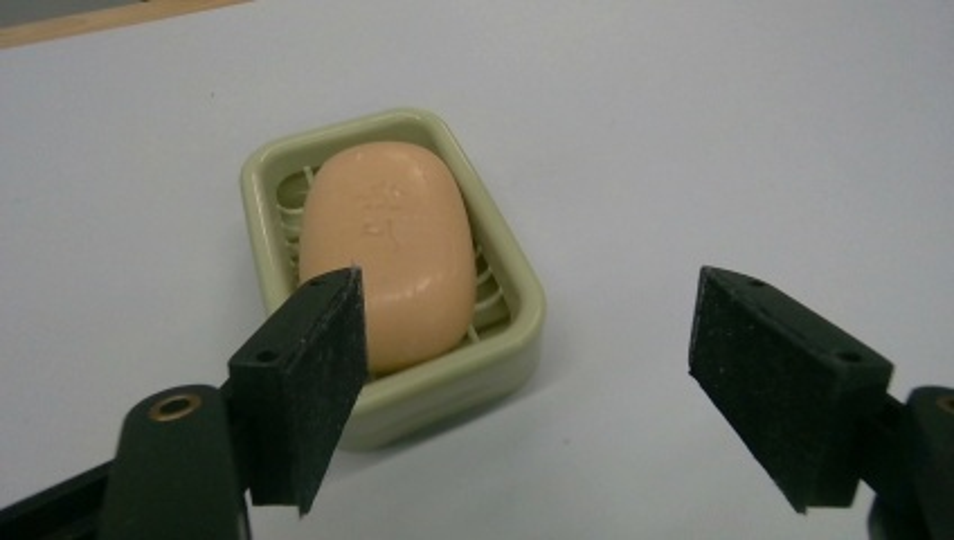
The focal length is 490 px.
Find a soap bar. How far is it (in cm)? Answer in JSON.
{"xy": [385, 226], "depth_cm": 16.1}
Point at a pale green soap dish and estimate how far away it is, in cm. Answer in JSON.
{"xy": [412, 399], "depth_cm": 14.4}
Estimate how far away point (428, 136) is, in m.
0.20
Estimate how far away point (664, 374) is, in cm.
17.6
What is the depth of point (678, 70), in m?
0.28
